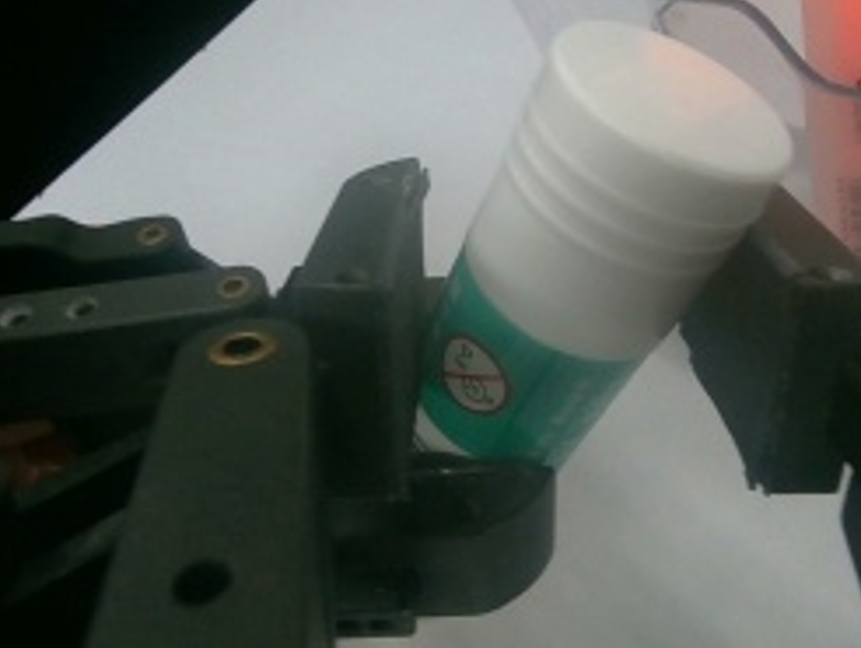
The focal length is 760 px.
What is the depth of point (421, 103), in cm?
32.4
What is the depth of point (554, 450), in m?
0.101
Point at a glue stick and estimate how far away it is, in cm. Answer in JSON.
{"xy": [645, 159], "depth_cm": 7.3}
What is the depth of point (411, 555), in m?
0.089
